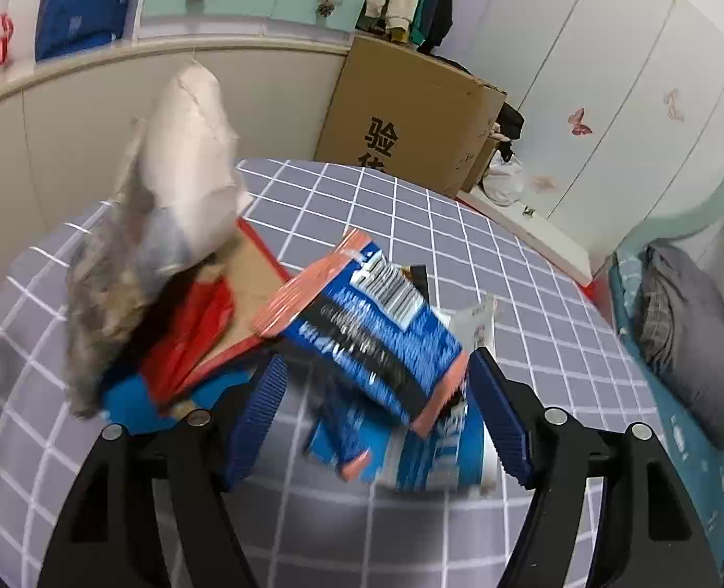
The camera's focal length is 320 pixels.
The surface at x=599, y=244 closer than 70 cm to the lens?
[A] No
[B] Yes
A
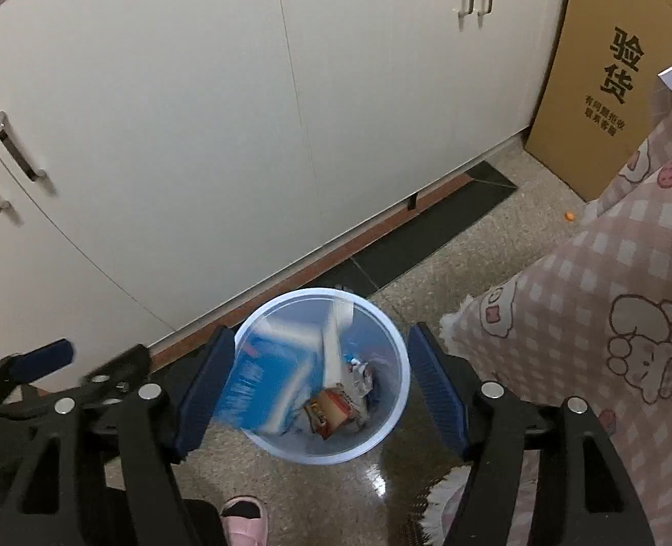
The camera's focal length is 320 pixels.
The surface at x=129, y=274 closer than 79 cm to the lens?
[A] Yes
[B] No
A
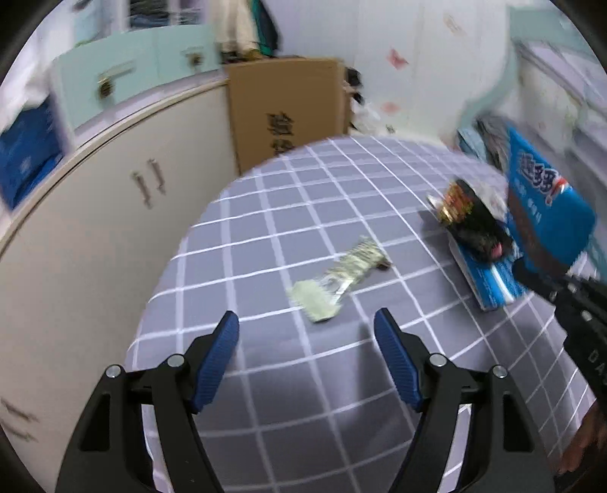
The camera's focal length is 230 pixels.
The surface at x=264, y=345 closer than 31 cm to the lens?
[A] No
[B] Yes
B
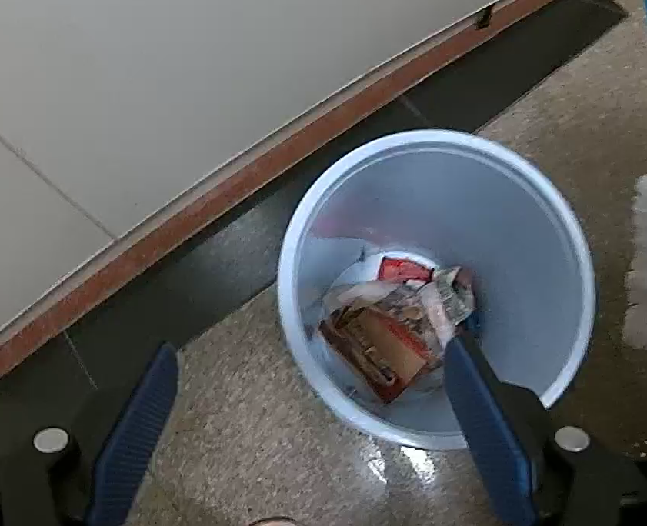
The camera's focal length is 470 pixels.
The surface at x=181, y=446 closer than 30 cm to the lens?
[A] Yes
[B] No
B
